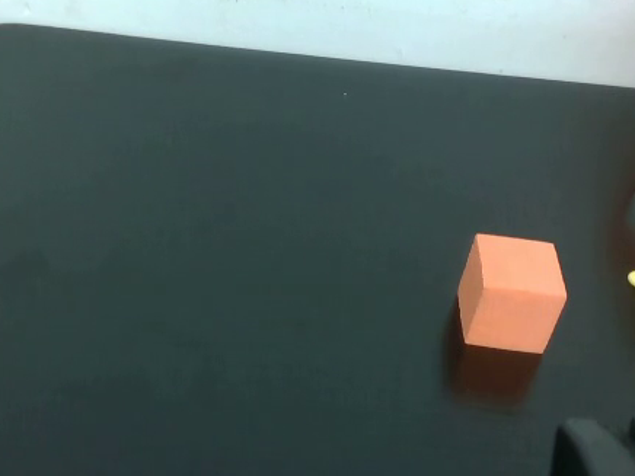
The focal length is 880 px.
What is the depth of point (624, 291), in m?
0.45
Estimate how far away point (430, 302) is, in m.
0.43
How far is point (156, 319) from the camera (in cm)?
39.9
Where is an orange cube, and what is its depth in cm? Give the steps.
Pixel: (511, 290)
Opposite edges: (503, 349), (520, 238)
Span in the image = √((520 - 503)² + (349 - 238)²) = 112 px
True span ≈ 5.2 cm
Depth = focal length × true span / span in the image = 880 × 5.2 / 112 = 40.9 cm
